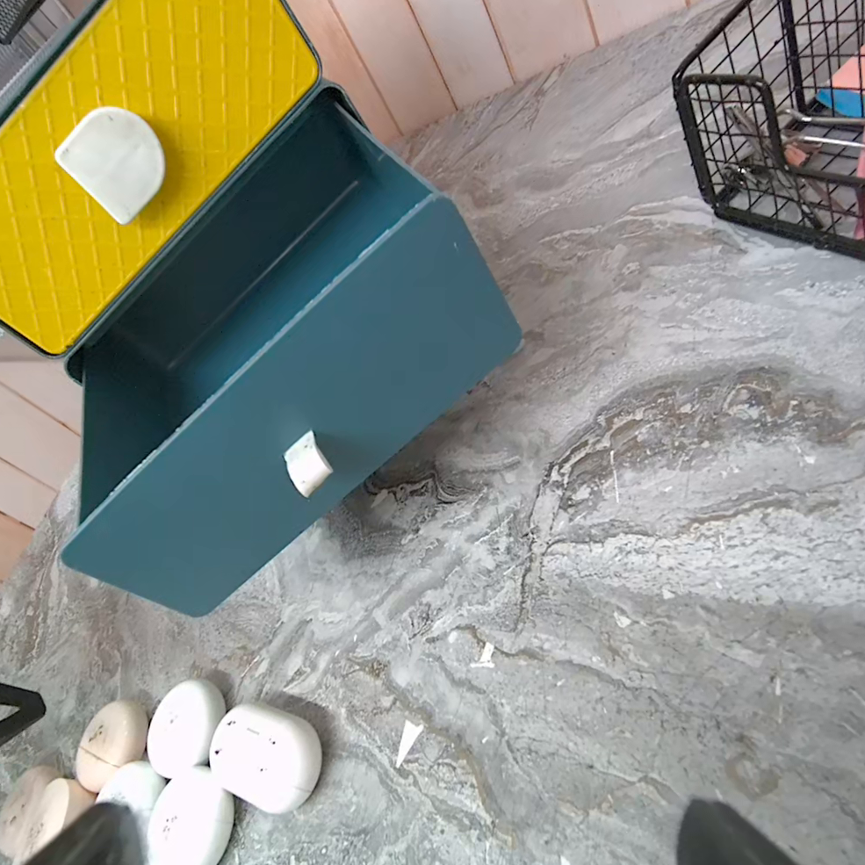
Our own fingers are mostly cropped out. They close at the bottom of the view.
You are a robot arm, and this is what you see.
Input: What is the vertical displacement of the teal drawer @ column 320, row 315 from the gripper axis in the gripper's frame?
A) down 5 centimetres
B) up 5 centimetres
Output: B
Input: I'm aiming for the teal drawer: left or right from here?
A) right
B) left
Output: B
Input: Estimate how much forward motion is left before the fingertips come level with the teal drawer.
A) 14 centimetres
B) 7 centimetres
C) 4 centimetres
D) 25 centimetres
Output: A
